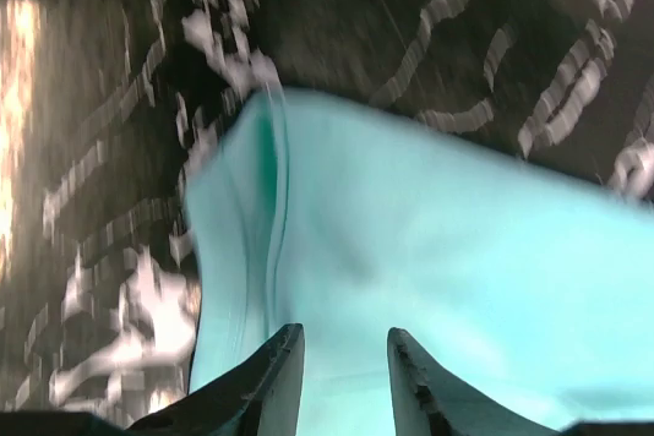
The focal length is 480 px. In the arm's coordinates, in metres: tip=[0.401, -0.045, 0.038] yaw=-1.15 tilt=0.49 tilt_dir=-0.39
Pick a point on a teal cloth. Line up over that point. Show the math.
Teal cloth: at (350, 223)
Spot straight below the gripper: (321, 299)
Gap right in the image ~ 0.011 m
Gap up in the image ~ 0.027 m
Image right, in the arm's axes = (cos(yaw), sin(yaw)) = (cos(-1.15), sin(-1.15)) = (0.408, -0.913)
Image up, in the arm's axes = (-sin(yaw), cos(yaw)) = (0.913, 0.408)
Move = gap right * image right + gap up * image up = 0.011 * (0.408, -0.913) + 0.027 * (0.913, 0.408) = (0.029, 0.001) m
Target = tip + move = (0.401, -0.045) + (0.029, 0.001) = (0.430, -0.044) m
Distance to move = sqrt(0.029**2 + 0.001**2) = 0.029 m
Lined up before moving (within 0.02 m)? 0.029 >= 0.02, so no
